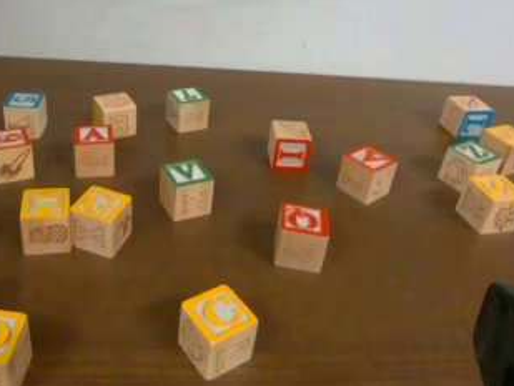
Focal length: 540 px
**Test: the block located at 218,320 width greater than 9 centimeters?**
Nope.

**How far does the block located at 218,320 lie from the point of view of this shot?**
That's 277 millimeters.

